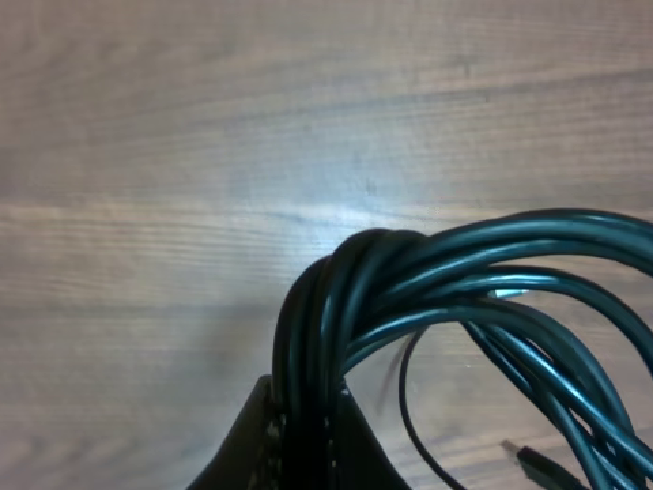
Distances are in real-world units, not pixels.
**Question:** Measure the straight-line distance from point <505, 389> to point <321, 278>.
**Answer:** About 29.0 cm.

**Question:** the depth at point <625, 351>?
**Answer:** 34.3 cm.

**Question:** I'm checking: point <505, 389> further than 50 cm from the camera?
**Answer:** no

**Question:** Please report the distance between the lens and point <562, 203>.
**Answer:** Its depth is about 34.9 cm.

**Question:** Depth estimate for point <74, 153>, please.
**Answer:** I'd estimate 30.7 cm.

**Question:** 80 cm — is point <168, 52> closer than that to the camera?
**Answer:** yes

